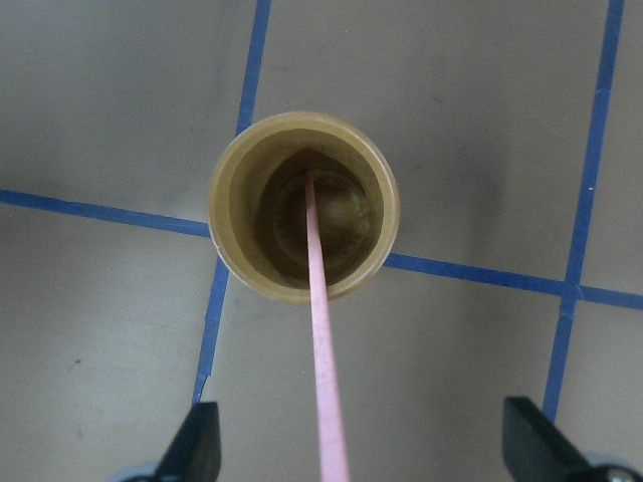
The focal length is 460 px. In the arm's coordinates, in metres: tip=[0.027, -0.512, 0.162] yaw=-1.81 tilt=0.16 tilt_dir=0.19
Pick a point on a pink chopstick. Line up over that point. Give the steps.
Pink chopstick: at (334, 461)
Going straight down, the gripper lands at: (358, 412)
Gap right in the image ≈ -0.007 m
Gap up in the image ≈ -0.003 m
Image right, in the arm's axes = (cos(yaw), sin(yaw)) = (cos(-1.81), sin(-1.81)) = (-0.237, -0.972)
Image up, in the arm's axes = (-sin(yaw), cos(yaw)) = (0.972, -0.237)
Move = gap right × image right + gap up × image up = -0.007 × (-0.237, -0.972) + (-0.003) × (0.972, -0.237) = (-0.001, 0.008) m
Target = tip + move = (0.027, -0.512) + (-0.001, 0.008) = (0.026, -0.504) m
Length of the move = √((-0.001)² + 0.008²) = 0.008 m
Lined up before the move (within 0.02 m)? 0.008 < 0.02, so yes
